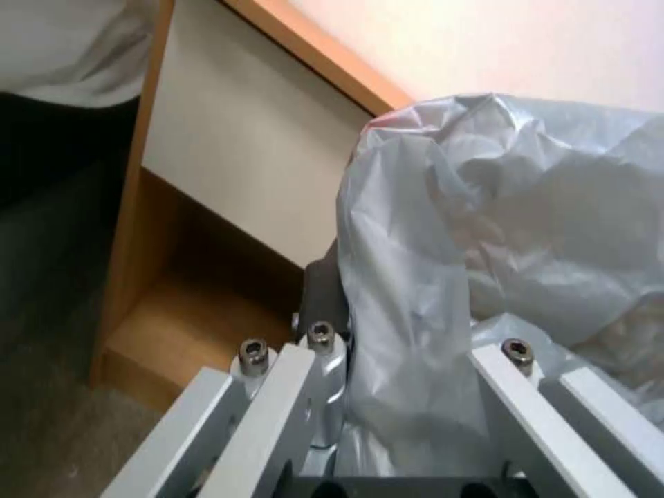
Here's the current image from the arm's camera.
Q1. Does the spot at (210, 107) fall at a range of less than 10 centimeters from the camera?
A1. No.

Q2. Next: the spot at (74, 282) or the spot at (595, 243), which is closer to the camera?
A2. spot at (595, 243)

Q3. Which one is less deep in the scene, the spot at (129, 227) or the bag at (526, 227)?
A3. bag at (526, 227)

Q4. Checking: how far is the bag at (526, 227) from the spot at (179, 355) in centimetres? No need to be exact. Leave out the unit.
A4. 49

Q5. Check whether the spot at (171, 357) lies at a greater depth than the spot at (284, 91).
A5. Yes.

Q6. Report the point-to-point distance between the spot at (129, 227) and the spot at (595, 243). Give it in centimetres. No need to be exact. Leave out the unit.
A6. 42

